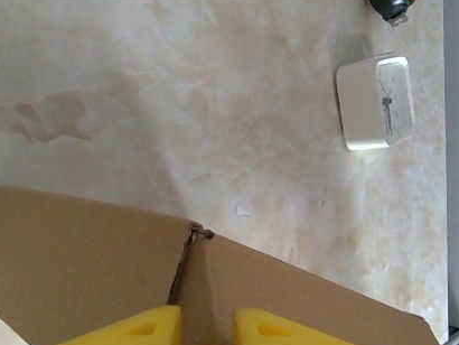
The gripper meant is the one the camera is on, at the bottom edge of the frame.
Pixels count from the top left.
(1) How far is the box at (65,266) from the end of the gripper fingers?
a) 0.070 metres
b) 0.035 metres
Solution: a)
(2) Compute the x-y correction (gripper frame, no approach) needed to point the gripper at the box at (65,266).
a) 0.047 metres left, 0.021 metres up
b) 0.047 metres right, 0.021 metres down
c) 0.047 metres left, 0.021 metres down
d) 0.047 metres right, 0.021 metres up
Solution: c)
